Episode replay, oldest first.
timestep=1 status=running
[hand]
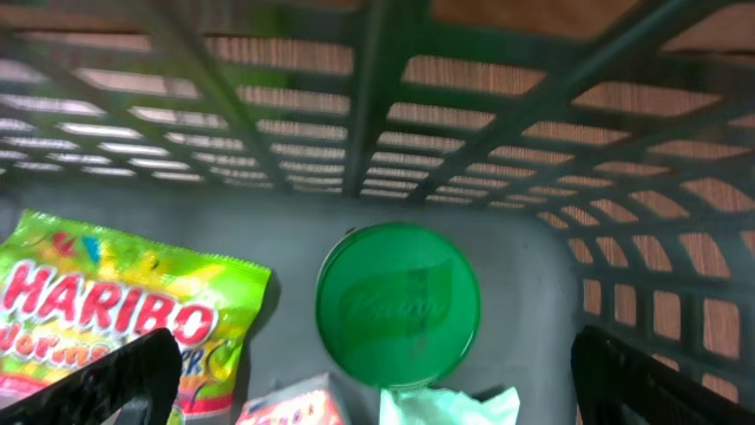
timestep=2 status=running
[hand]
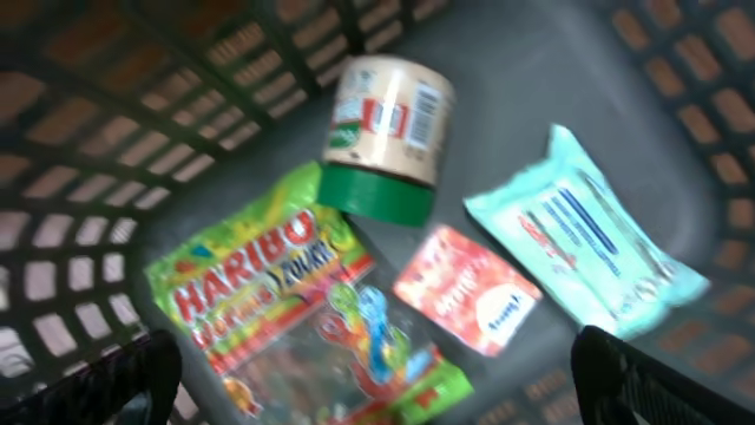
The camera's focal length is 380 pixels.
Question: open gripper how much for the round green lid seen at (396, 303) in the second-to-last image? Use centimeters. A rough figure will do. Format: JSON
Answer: {"result_cm": 6}

